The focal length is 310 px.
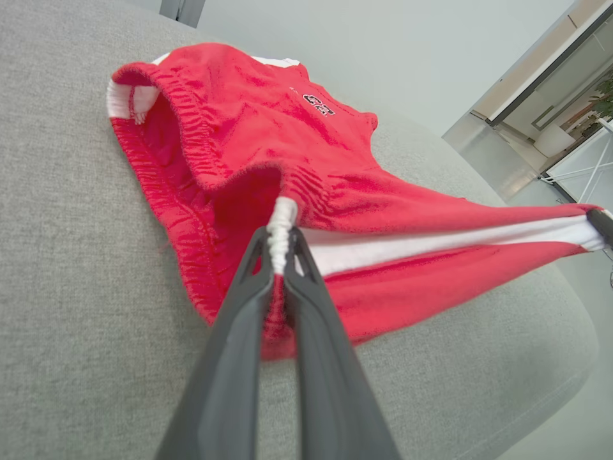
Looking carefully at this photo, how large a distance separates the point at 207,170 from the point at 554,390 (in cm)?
36.7

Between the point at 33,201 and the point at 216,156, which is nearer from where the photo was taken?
the point at 33,201

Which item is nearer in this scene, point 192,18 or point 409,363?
point 409,363

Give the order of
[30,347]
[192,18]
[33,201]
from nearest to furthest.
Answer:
1. [30,347]
2. [33,201]
3. [192,18]

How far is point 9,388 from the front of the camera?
9.4 cm

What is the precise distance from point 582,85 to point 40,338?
5385mm

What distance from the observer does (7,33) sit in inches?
6.57

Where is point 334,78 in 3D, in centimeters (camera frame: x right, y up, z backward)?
(7.3, 40.0, -82.2)

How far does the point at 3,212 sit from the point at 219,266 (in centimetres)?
9.7

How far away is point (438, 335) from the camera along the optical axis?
0.246 m

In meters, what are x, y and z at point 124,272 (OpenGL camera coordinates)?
(-0.083, -0.020, -0.135)

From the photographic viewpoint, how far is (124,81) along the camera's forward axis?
0.164m

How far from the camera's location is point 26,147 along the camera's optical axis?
0.442 ft

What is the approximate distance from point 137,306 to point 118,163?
83 mm

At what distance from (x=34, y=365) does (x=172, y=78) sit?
0.494ft

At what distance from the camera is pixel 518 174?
10.599ft

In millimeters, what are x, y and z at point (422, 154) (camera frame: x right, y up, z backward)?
(173, 114, -489)

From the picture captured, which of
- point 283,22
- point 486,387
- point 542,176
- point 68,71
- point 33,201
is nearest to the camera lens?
point 33,201

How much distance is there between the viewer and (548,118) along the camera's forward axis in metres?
4.127

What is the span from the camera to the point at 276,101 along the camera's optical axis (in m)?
0.265

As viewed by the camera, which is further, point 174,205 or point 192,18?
point 192,18

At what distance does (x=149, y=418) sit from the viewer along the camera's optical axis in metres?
0.116

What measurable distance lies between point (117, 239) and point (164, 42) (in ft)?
0.737
